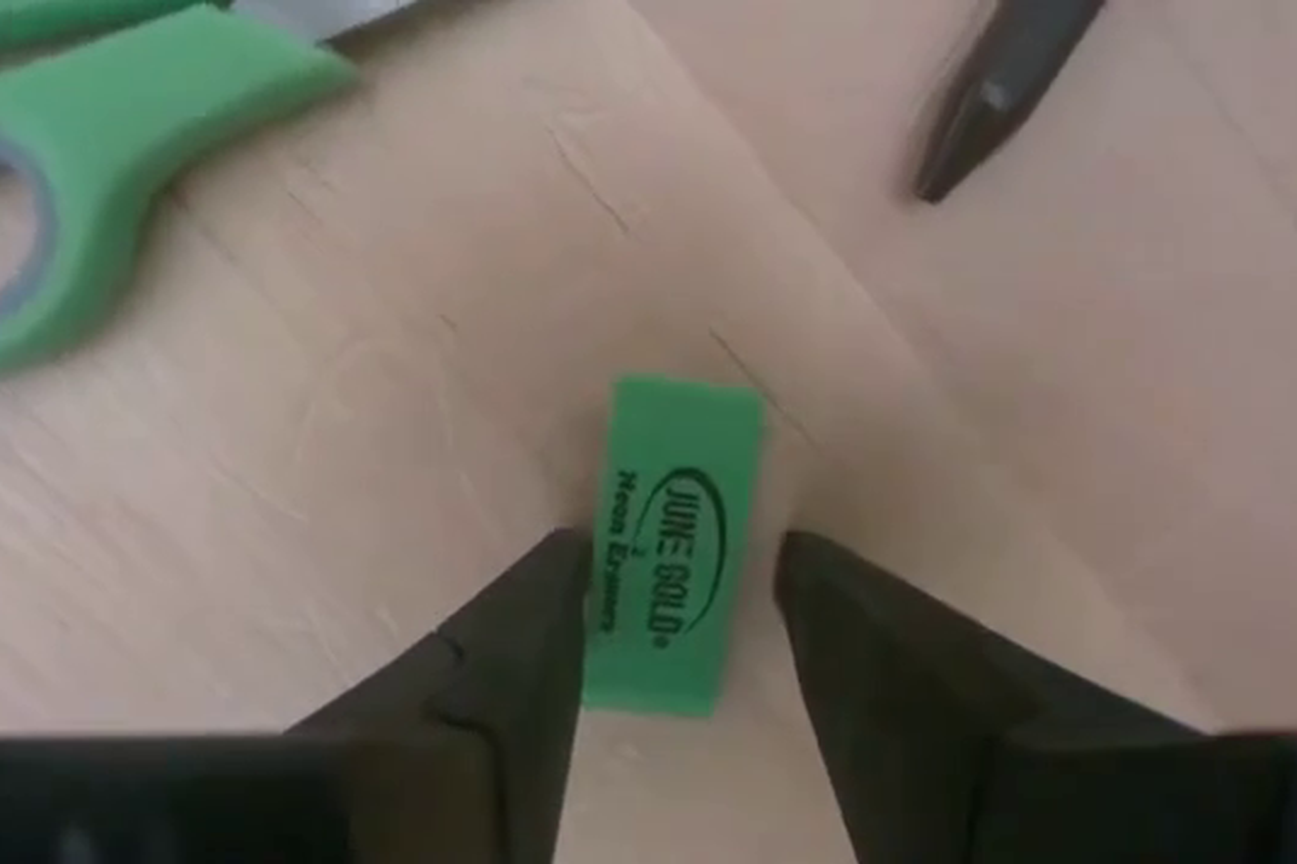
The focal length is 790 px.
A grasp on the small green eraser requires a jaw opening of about 0.7 inches.
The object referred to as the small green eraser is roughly 1.7 inches long.
